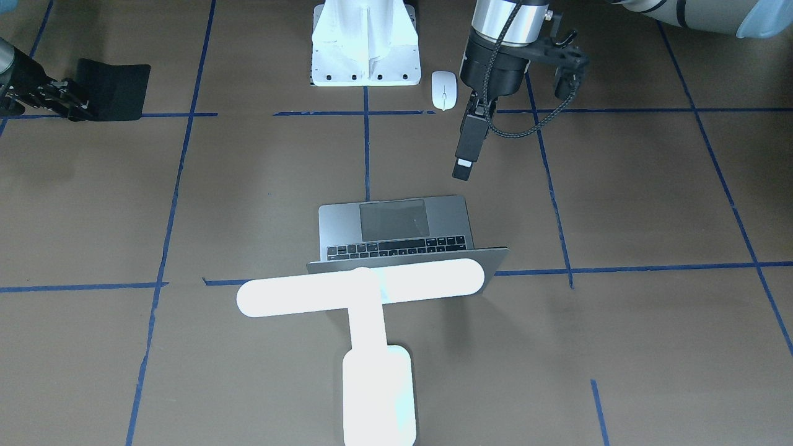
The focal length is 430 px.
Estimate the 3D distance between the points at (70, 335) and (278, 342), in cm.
37.5
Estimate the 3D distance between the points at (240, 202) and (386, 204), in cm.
30.4
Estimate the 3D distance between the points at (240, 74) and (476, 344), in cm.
81.6
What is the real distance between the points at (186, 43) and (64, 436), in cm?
87.6
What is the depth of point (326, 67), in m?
1.029
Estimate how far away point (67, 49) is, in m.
1.033
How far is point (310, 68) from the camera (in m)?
1.033
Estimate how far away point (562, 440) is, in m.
0.727
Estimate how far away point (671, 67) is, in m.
1.105
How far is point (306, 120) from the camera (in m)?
0.980
